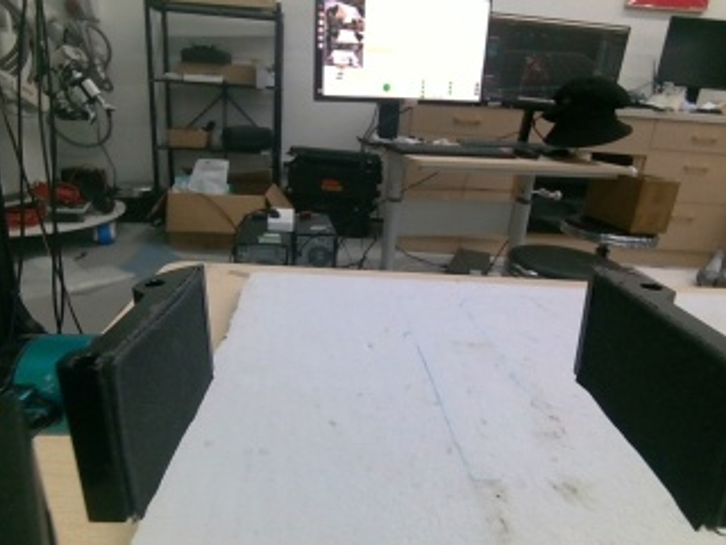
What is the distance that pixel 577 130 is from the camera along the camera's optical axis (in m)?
1.713

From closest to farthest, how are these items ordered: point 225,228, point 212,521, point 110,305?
point 212,521 < point 110,305 < point 225,228

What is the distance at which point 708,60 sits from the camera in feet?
10.001

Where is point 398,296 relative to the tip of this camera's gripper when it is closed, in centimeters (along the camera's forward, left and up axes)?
(32.0, -2.4, -1.3)

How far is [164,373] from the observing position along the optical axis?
78 mm

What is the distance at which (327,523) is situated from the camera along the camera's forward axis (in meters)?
0.198

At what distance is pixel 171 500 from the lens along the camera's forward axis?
0.665ft

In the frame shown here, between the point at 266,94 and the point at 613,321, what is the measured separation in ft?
11.050

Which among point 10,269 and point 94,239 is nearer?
point 10,269

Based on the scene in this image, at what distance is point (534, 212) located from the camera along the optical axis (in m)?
2.321

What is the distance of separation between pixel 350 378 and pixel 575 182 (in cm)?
213.2

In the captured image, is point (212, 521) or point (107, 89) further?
point (107, 89)

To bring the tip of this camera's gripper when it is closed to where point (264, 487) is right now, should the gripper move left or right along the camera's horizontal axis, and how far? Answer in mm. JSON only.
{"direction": "left", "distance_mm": 49}

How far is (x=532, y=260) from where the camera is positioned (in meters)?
1.360

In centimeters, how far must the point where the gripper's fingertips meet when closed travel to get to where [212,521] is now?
13.9

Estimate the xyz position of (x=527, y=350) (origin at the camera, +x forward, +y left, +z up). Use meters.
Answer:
(0.354, -0.117, -0.056)

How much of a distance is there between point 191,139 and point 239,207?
75.2cm

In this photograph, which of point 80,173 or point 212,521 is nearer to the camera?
point 212,521

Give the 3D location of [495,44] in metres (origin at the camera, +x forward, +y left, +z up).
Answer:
(1.899, -0.508, 0.875)

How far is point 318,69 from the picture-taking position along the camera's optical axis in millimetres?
1674

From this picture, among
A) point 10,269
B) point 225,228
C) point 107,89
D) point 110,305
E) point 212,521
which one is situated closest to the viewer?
point 212,521

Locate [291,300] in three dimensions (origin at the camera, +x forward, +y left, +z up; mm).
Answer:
(406, 59, -23)

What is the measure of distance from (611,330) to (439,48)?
1852 millimetres

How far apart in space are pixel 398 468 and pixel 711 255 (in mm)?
3481

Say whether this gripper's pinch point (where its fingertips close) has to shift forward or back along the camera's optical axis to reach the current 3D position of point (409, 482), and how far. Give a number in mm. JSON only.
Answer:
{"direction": "forward", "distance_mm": 110}

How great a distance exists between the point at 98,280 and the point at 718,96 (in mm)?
3754

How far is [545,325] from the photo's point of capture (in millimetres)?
399
